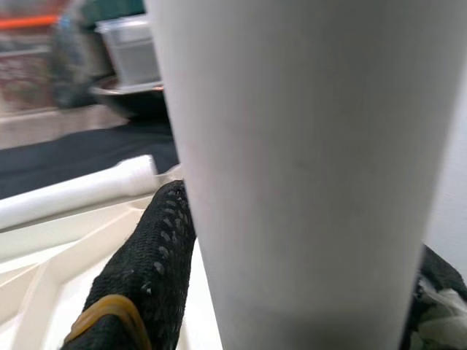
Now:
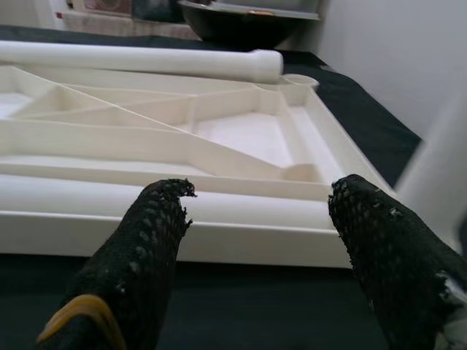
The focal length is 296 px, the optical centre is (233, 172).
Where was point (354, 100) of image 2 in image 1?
hidden
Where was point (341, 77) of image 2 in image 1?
hidden
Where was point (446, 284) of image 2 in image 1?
on the gripper
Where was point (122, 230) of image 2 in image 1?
on the gripper
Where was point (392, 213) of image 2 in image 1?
on the gripper
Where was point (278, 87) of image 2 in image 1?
hidden
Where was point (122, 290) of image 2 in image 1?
on the gripper
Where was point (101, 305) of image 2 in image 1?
on the gripper
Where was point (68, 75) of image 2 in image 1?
out of view
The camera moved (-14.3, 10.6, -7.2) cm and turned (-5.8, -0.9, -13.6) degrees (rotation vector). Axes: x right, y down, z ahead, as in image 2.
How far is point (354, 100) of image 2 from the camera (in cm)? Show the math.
Same point in image 1: hidden, so can't triangulate
Estimated depth ≈ 51.1 cm
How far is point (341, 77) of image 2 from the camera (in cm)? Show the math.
Same point in image 1: hidden, so can't triangulate
Estimated depth ≈ 64.3 cm
